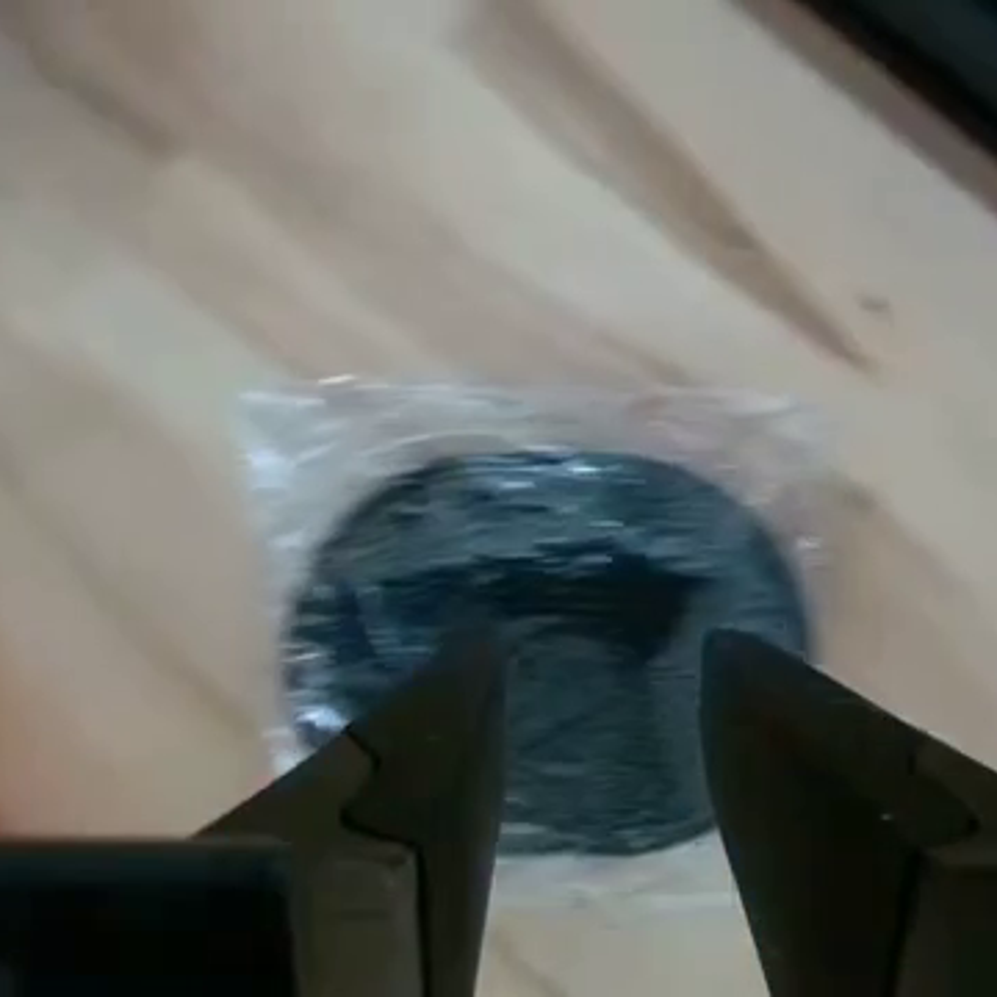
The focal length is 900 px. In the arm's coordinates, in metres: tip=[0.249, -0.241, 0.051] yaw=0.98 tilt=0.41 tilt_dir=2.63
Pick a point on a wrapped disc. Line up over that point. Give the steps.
Wrapped disc: pixel (546, 643)
Going straight down, the gripper lands at: (586, 618)
Gap right in the image ≈ -0.007 m
Gap up in the image ≈ -0.004 m
Image right, in the arm's axes = (cos(yaw), sin(yaw)) = (cos(0.98), sin(0.98)) = (0.557, 0.830)
Image up, in the arm's axes = (-sin(yaw), cos(yaw)) = (-0.830, 0.557)
Move = gap right × image right + gap up × image up = -0.007 × (0.557, 0.830) + (-0.004) × (-0.830, 0.557) = (-0.001, -0.008) m
Goal = tip + move = (0.249, -0.241) + (-0.001, -0.008) = (0.248, -0.249) m
Length of the move = √((-0.001)² + (-0.008)²) = 0.008 m
Already lined up (within 0.02 m)? 0.008 < 0.02, so yes
